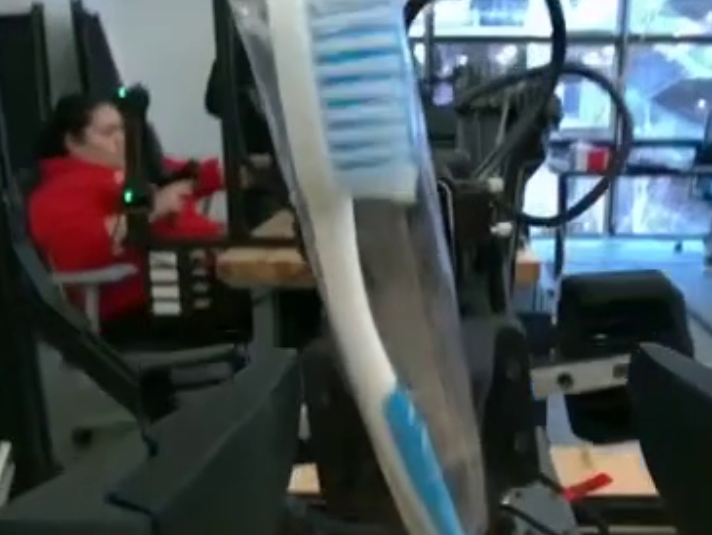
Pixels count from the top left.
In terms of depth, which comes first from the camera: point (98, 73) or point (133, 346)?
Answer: point (133, 346)
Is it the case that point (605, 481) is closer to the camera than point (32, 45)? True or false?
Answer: true
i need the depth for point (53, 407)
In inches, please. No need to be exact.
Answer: approximately 21 inches
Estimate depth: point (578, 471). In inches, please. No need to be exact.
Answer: approximately 23 inches
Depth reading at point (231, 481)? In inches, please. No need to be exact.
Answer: approximately 3 inches
